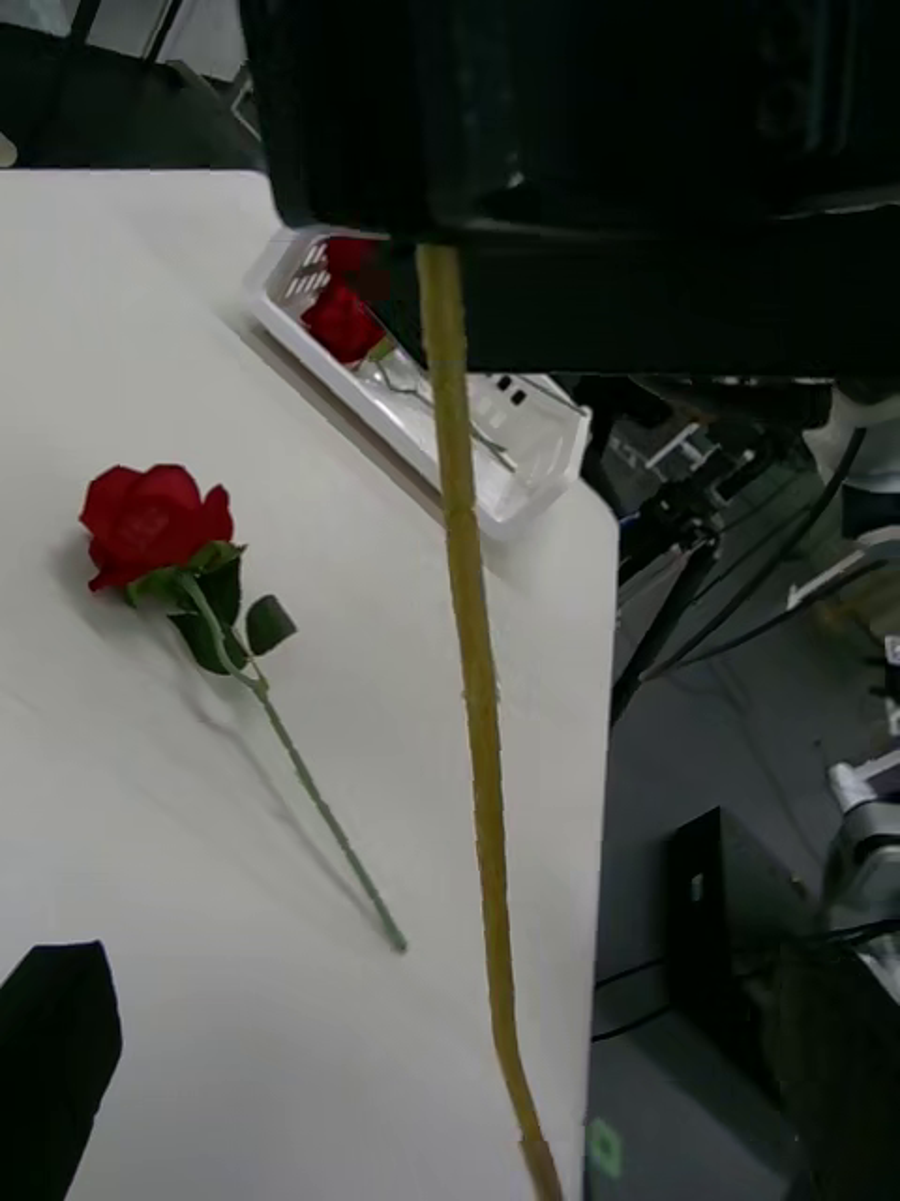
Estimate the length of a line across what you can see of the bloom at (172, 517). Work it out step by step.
True size ≈ 7.7 cm
Opposite edges: (88, 530), (229, 510)
Size in pixels = √((229 - 88)² + (530 - 510)²) = 142 px
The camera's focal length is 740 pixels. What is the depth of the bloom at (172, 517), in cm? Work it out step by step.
Distance = focal length × true size / size in pixels = 740 × 7.7 / 142 = 40.1 cm
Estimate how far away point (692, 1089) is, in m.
1.66
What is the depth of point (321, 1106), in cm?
33.1
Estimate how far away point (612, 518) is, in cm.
112.9
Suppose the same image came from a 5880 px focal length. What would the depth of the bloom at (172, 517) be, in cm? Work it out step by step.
Distance = focal length × true size / size in pixels = 5880 × 7.7 / 142 = 318.8 cm
